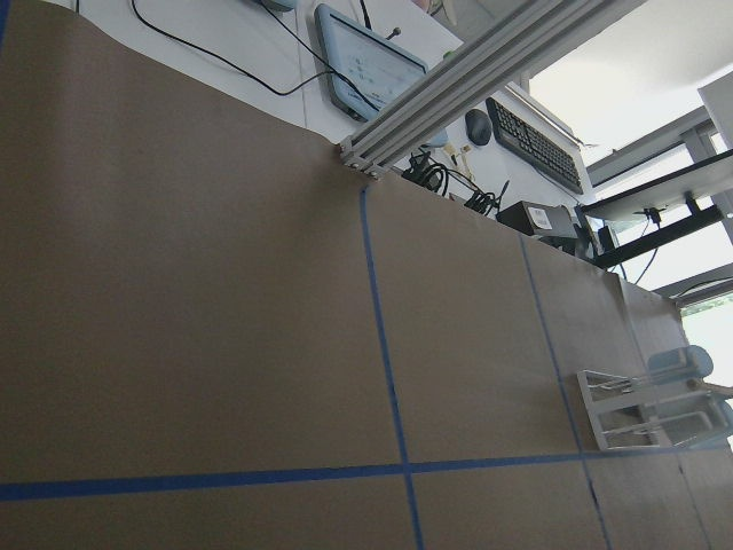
> Tell me how far into the scene the spot at pixel (590, 511) sits, measured from the camera.
Options: 362.4 centimetres | 87.9 centimetres | 178.5 centimetres
87.9 centimetres
> Tell me which of the spot at pixel (221, 277) and the spot at pixel (335, 20) is more distant from the lens.
Options: the spot at pixel (335, 20) | the spot at pixel (221, 277)
the spot at pixel (335, 20)
> Which is at less depth: the spot at pixel (85, 93) or the spot at pixel (344, 332)?
Options: the spot at pixel (85, 93) | the spot at pixel (344, 332)
the spot at pixel (85, 93)
> Need depth of the spot at pixel (412, 353) from the camera.
Options: 32.0 centimetres | 67.5 centimetres | 142.5 centimetres
67.5 centimetres
